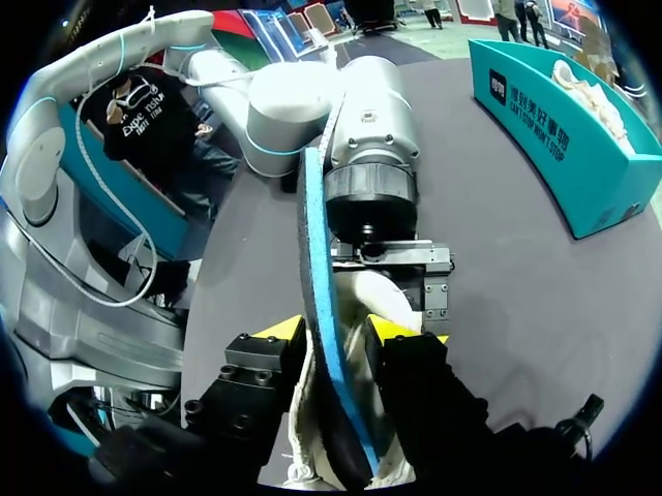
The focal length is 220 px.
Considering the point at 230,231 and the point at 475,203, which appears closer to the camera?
the point at 475,203

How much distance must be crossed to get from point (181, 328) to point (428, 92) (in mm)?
1036

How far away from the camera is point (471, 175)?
253 millimetres

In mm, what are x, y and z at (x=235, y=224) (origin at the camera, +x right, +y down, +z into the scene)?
(-195, -25, 395)

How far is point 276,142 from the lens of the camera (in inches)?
9.83

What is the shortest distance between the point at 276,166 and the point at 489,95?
40.5 centimetres

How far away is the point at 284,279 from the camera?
28.3 cm

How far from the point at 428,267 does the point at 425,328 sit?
4.9 cm

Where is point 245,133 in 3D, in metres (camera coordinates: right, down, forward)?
(-0.129, -0.149, 0.270)

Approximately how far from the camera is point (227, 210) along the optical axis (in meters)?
0.44

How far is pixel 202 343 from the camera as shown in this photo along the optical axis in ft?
0.92

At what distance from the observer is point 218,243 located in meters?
0.39

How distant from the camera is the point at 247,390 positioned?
0.06 metres

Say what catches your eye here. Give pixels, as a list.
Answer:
- insole (316,259)

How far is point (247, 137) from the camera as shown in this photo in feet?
0.87

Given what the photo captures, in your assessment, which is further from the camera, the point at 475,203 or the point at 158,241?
the point at 158,241

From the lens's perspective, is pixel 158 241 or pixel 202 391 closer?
pixel 202 391

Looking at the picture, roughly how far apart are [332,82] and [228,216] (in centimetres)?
33.7
